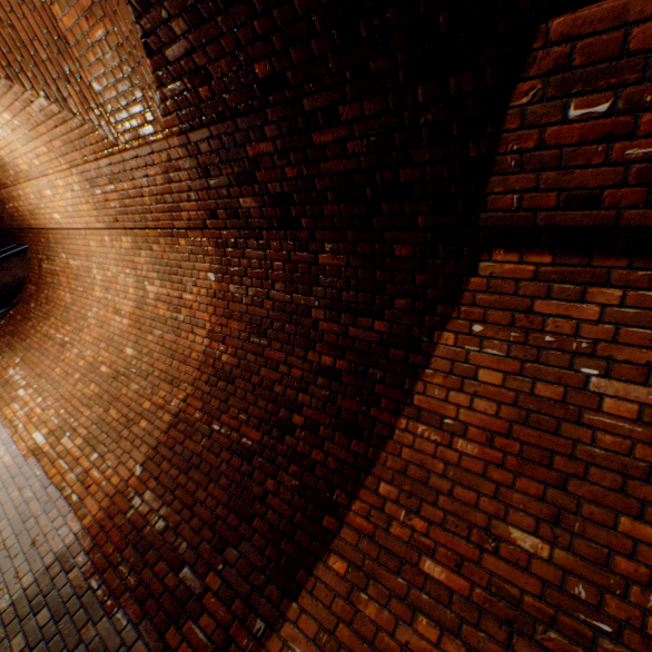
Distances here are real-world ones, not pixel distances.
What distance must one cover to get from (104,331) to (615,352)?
631 centimetres

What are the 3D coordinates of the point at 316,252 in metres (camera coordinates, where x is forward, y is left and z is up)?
(2.88, 0.08, 0.60)

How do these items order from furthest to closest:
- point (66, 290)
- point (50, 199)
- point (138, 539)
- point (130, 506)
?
1. point (66, 290)
2. point (50, 199)
3. point (130, 506)
4. point (138, 539)

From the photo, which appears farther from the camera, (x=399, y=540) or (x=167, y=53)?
(x=167, y=53)

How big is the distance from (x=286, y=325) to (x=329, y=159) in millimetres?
1530

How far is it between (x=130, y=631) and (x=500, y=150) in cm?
378

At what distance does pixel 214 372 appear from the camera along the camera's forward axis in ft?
12.6

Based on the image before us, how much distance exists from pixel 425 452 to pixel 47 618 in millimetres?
3167

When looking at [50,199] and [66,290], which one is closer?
[50,199]

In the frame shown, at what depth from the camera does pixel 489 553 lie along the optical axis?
2.02 m

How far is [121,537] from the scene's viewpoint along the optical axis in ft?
10.2

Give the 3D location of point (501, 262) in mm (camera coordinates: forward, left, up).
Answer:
(2022, -999, 366)

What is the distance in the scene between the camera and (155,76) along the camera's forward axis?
268 cm

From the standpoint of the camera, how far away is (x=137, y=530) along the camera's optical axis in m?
3.13

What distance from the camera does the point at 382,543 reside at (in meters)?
2.32

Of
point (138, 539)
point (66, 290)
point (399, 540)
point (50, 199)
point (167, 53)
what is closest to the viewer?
point (399, 540)

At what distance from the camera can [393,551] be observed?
2.27 meters

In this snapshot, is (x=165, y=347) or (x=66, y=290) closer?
(x=165, y=347)

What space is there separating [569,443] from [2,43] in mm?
5709

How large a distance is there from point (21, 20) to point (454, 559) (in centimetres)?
557

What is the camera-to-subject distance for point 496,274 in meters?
2.06

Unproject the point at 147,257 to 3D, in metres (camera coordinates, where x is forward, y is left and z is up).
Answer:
(4.79, 2.40, 0.92)

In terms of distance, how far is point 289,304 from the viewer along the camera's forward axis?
10.6 feet
